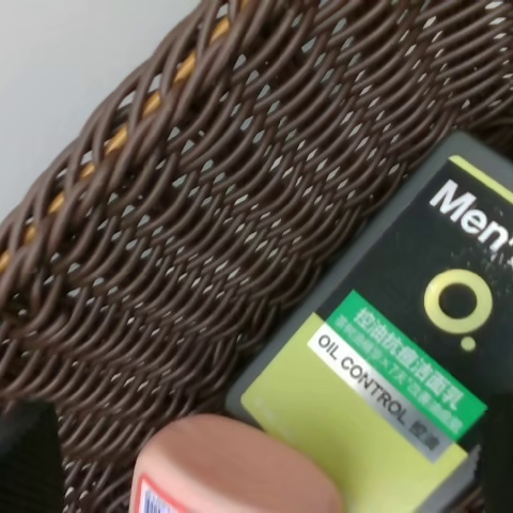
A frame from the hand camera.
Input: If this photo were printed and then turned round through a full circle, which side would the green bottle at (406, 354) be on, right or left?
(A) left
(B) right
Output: B
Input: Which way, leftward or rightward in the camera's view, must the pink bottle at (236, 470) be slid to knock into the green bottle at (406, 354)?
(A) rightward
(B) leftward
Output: A
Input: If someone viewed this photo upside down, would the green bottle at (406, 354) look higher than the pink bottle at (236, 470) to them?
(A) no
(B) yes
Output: A
